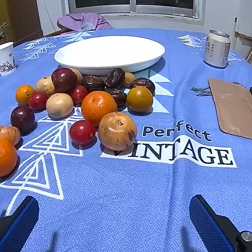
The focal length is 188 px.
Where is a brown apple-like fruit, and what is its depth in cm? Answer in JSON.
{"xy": [117, 131], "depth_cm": 20.0}
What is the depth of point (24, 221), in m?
0.089
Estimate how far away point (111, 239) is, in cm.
14.1
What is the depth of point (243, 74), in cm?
36.1
